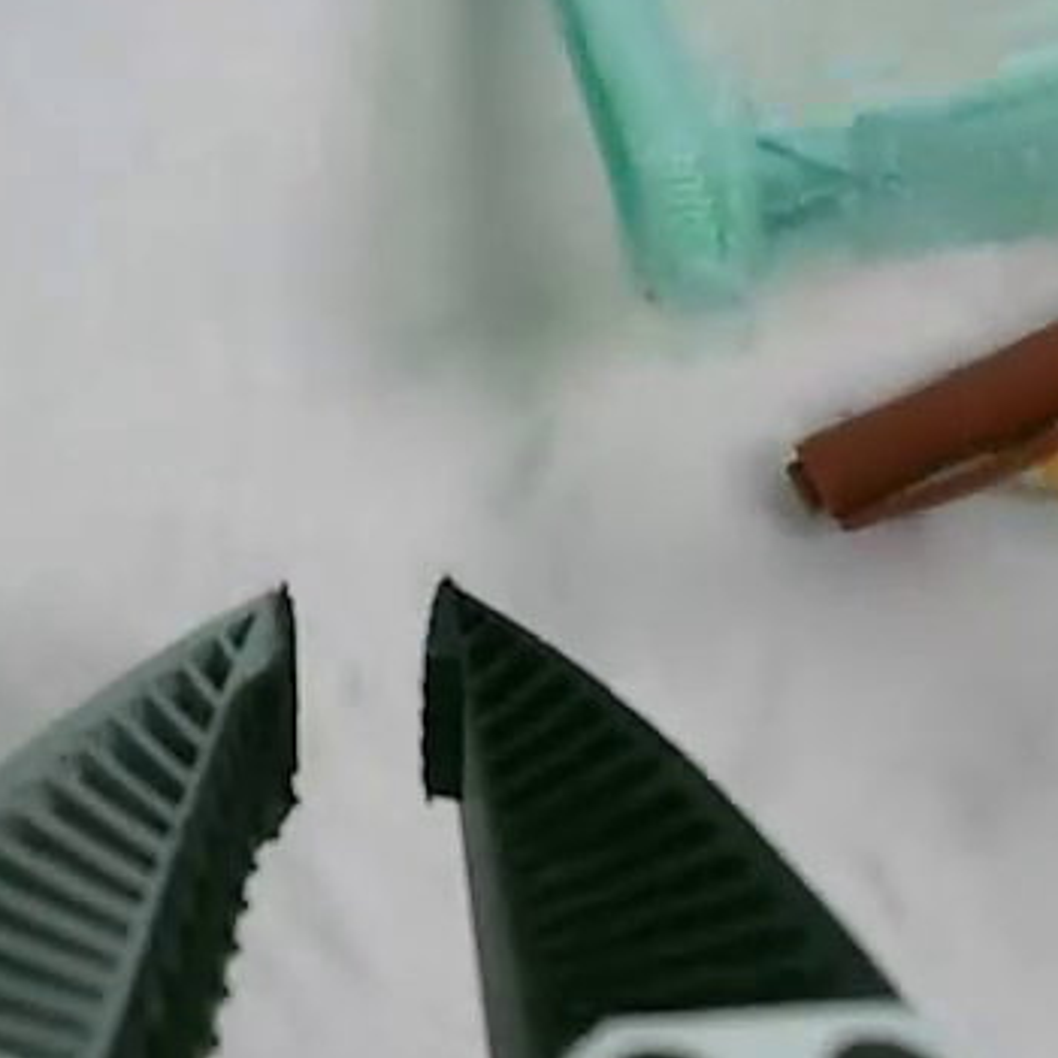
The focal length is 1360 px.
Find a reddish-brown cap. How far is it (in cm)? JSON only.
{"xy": [1023, 400], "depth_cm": 17.2}
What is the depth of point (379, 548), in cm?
19.7
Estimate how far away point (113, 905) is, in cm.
8.9
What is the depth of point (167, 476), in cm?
20.6
